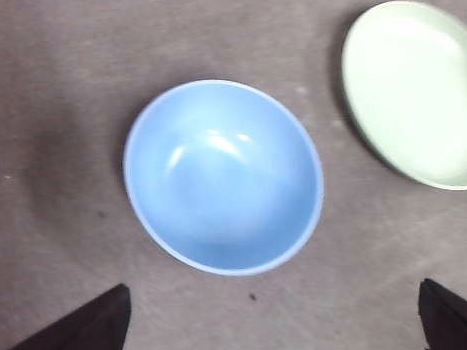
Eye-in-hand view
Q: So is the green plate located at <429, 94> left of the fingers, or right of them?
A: right
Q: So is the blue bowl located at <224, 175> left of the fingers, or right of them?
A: left
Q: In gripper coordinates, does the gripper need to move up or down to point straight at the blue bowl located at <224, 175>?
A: down
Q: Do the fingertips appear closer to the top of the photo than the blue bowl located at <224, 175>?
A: no
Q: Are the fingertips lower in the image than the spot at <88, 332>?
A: no
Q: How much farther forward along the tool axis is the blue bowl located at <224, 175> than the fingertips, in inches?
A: 9.0
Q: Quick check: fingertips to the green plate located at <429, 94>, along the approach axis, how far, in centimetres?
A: 36.5
